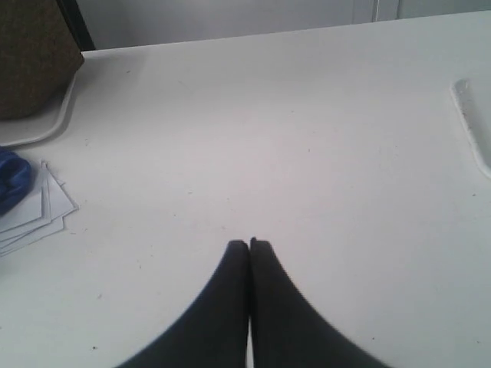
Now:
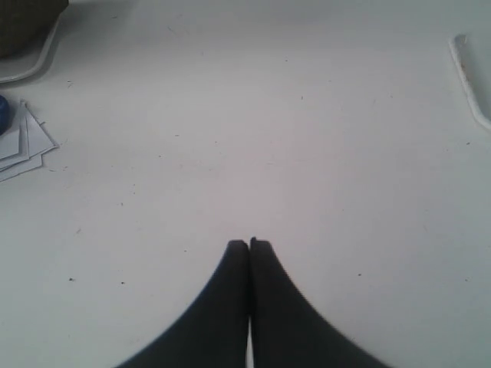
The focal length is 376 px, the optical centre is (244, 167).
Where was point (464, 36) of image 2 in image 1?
[465, 82]
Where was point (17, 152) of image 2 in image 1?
[40, 215]
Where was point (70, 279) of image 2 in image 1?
[93, 348]
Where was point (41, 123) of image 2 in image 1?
[61, 184]
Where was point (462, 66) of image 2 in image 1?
[464, 114]
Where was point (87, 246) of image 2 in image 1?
[108, 313]
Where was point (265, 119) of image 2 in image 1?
[274, 173]
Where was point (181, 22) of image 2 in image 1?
[190, 75]
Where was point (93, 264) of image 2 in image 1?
[114, 331]
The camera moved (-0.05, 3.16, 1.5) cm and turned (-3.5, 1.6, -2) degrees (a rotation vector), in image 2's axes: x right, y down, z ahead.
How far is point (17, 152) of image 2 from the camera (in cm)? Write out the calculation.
In image 1: (40, 215)
Lens distortion: small
Corrected for the turn = (40, 215) rotated by (3.5, -1.6, 2) degrees = (26, 185)
Parallax in y = 185 - 152 = 33 px
Pixels from centre = 185 - 167 = 18 px
Depth = (focal length · move down - pixels from centre · move ahead) / parallax = (376 · 3.16 - 18 · 1.5) / 33 = (1188.16 - 27) / 33 = 1161.16 / 33 = 35.2 cm
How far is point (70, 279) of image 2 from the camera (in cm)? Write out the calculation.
In image 1: (93, 348)
Lens distortion: small
Corrected for the turn = (93, 348) rotated by (3.5, -1.6, 2) degrees = (79, 317)
Parallax in y = 317 - 279 = 38 px
Pixels from centre = 317 - 167 = 150 px
Depth = (focal length · move down - pixels from centre · move ahead) / parallax = (376 · 3.16 - 150 · 1.5) / 38 = (1188.16 - 225) / 38 = 963.16 / 38 = 25.3 cm
